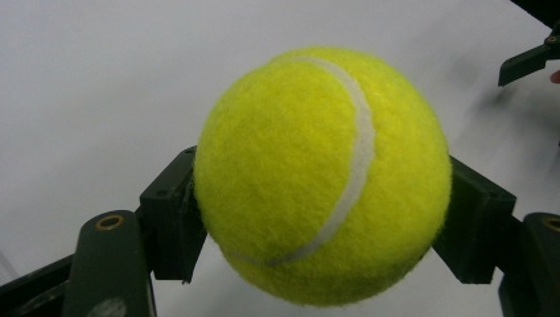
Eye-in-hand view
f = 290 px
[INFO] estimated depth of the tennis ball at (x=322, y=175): 43 mm
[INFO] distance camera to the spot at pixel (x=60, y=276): 64 mm
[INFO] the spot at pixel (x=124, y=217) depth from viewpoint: 71 mm
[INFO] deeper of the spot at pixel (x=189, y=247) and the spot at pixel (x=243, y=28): The spot at pixel (x=243, y=28)
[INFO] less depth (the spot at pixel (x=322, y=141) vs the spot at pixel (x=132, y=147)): The spot at pixel (x=322, y=141)
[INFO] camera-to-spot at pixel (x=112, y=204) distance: 180 mm
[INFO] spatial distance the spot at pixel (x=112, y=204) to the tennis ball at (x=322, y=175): 179 mm
